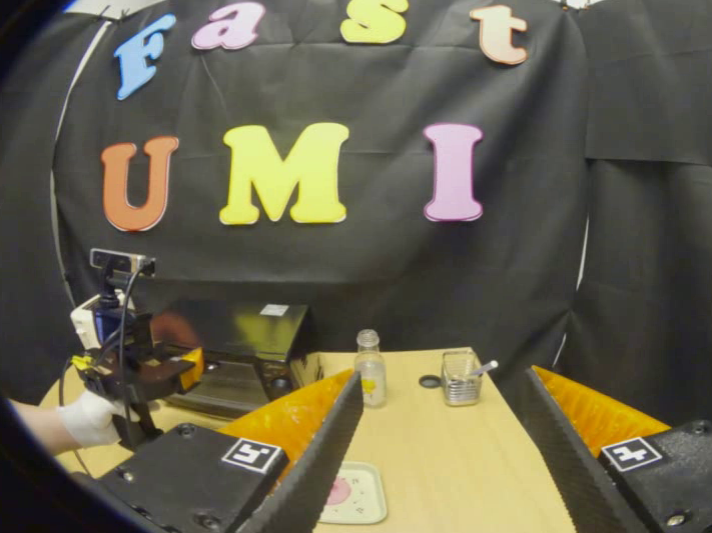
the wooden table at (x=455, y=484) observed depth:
0.363 m
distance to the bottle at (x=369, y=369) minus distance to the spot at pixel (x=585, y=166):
-0.169 m
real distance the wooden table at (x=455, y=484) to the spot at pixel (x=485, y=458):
0.079 m
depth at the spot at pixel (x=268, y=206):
0.811 m
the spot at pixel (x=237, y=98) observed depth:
0.753 m
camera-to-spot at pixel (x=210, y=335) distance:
0.537 m
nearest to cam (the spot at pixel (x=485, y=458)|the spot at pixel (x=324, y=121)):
the spot at pixel (x=485, y=458)
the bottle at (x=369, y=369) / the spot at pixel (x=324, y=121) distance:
0.678 m
